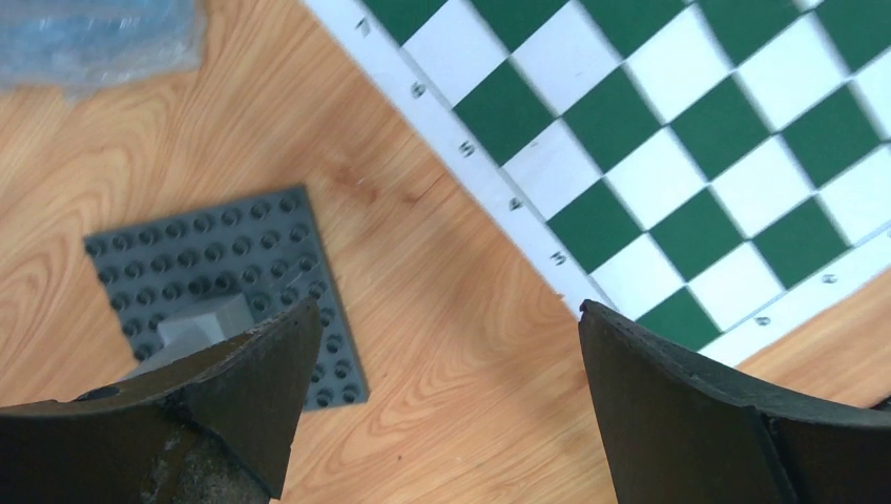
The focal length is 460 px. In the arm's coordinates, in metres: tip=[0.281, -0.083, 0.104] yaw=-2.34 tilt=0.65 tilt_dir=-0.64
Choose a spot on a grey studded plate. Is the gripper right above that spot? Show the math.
Grey studded plate: at (226, 273)
Going straight down, the gripper lands at: (467, 246)
Offset right in the picture ≈ -0.128 m
Offset up in the picture ≈ -0.016 m
Picture right, in the arm's axes = (cos(yaw), sin(yaw)) = (cos(-2.34), sin(-2.34)) = (-0.696, -0.718)
Picture up, in the arm's axes = (-sin(yaw), cos(yaw)) = (0.718, -0.696)
Move = offset right · picture right + offset up · picture up = -0.128 · (-0.696, -0.718) + (-0.016) · (0.718, -0.696) = (0.078, 0.103) m
Goal = tip + move = (0.281, -0.083) + (0.078, 0.103) = (0.359, 0.020) m
Distance to move = √(0.078² + 0.103²) = 0.129 m
Lined up (within 0.02 m)? 0.129 ≥ 0.02, so no
